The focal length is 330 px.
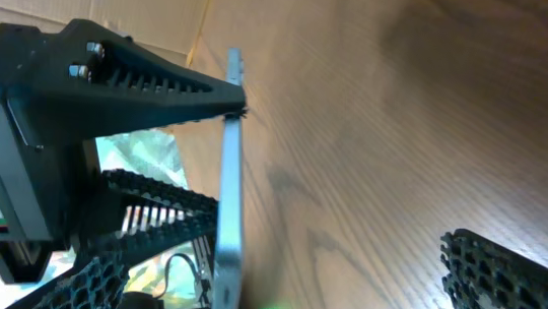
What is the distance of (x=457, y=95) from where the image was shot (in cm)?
20.5

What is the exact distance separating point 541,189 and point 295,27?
291 millimetres

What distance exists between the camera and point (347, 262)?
271 millimetres

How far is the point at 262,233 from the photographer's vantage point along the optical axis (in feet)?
1.307

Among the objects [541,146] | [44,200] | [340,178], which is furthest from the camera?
[340,178]

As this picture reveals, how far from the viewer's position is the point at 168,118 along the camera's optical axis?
12.4 cm

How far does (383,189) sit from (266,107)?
214 millimetres

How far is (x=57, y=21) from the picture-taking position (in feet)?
2.104

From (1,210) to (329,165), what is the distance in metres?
0.241

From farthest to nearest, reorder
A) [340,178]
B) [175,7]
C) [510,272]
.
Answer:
[175,7]
[340,178]
[510,272]

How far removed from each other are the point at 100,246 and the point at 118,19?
659 mm

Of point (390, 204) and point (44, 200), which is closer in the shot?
point (44, 200)

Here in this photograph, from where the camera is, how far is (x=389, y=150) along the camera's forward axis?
0.246m

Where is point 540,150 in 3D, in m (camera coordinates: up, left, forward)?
(0.002, -0.133, 0.165)

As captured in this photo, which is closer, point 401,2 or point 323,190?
point 401,2

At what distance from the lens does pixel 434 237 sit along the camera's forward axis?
0.209 metres

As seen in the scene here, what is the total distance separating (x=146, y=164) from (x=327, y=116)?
28.55 inches

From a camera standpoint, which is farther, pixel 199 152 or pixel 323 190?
pixel 199 152

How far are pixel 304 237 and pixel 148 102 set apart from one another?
9.58 inches

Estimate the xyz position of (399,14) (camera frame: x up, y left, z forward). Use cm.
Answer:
(10.7, -9.6, 25.1)

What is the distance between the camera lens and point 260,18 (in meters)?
0.468

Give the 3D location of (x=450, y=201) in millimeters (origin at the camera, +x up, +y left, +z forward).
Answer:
(-29, -108, 203)

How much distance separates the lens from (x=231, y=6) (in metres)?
0.574
